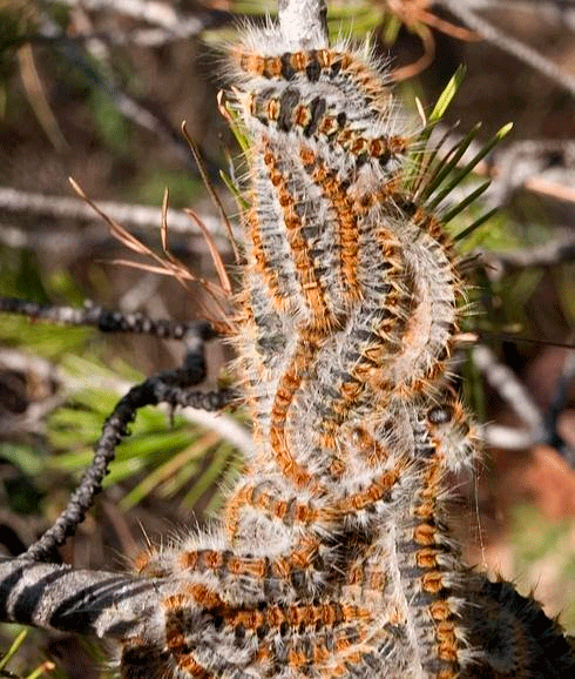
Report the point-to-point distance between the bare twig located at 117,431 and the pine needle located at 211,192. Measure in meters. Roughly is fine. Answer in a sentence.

My estimate is 0.04 m.

